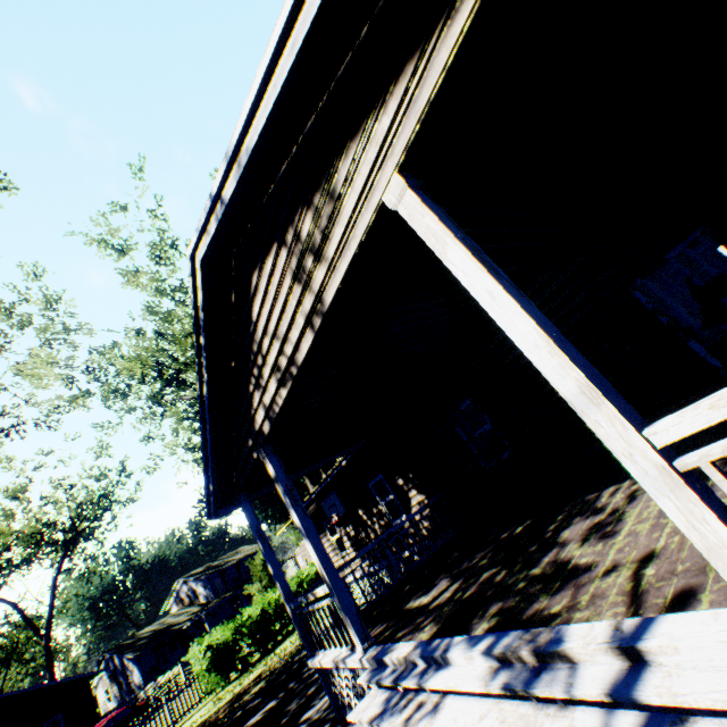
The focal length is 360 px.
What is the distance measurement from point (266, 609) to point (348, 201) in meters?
24.3

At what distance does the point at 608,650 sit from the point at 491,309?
7.57 feet

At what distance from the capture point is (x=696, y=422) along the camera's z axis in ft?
6.07

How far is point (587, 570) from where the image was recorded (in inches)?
140

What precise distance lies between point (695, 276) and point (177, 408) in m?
28.6

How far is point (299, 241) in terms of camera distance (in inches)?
159

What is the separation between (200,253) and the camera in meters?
4.95

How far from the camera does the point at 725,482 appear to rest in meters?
1.84

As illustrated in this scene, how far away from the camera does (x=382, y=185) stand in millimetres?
2965

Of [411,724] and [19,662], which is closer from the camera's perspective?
[411,724]

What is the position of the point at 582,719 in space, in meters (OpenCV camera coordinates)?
(1.41, 2.29, 2.34)

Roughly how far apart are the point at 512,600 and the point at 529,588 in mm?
224

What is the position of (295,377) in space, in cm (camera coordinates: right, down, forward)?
(-90, 19, 482)

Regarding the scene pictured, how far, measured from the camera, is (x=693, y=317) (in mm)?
13000

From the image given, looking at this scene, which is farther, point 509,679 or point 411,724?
point 411,724

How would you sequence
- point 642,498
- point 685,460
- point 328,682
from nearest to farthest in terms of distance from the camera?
point 685,460
point 642,498
point 328,682

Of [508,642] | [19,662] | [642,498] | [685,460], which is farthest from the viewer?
[19,662]

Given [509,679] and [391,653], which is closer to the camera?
[509,679]

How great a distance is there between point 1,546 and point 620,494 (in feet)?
176

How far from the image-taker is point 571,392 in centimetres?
223

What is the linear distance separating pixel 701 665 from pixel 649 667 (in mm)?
284

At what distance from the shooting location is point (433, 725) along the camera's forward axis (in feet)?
10.6

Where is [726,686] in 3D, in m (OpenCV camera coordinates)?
(1.73, 1.54, 1.73)
